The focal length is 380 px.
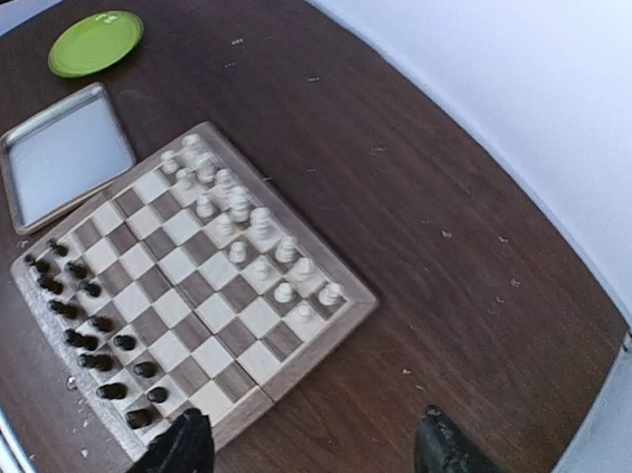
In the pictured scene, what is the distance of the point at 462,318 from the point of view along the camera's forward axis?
16.06 inches

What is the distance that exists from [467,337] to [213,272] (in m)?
0.29

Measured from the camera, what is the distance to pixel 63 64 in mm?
456

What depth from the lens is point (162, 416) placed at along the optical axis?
303mm

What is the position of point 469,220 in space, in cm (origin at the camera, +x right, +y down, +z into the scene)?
(19.5, -1.9, 45.8)

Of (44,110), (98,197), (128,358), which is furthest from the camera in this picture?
(44,110)

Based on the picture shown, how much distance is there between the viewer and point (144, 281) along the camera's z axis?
0.35 metres

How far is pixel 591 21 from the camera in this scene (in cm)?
30.6

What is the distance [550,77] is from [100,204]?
1.847ft

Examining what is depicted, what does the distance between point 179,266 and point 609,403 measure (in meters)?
0.58

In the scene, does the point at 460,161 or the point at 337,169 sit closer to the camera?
the point at 337,169

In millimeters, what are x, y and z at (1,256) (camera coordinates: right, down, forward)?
(-379, 28, 349)

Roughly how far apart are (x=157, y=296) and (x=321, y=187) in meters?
0.22

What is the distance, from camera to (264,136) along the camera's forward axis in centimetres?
46.0

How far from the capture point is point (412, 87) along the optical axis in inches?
21.04

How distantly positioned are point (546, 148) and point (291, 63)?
38.8 centimetres

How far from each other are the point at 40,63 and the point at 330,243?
55.2 centimetres

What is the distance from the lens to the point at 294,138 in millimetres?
466

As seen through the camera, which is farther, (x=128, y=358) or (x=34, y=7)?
(x=34, y=7)

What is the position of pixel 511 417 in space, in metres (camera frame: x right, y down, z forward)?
(0.228, 0.212, 0.369)

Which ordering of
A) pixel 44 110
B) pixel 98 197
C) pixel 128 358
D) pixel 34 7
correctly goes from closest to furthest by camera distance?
pixel 128 358
pixel 98 197
pixel 44 110
pixel 34 7

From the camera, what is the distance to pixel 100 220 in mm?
362
